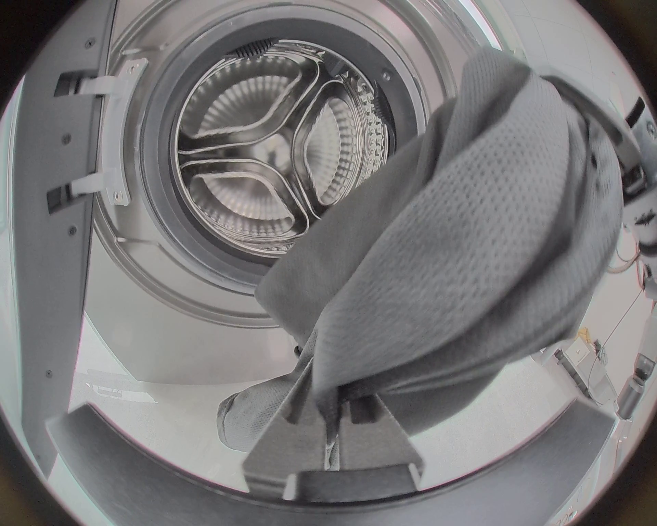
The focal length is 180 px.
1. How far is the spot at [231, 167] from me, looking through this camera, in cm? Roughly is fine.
35
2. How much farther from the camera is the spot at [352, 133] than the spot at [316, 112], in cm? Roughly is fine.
8
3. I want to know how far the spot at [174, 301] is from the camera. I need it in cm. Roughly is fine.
17
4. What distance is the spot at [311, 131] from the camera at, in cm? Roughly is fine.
37
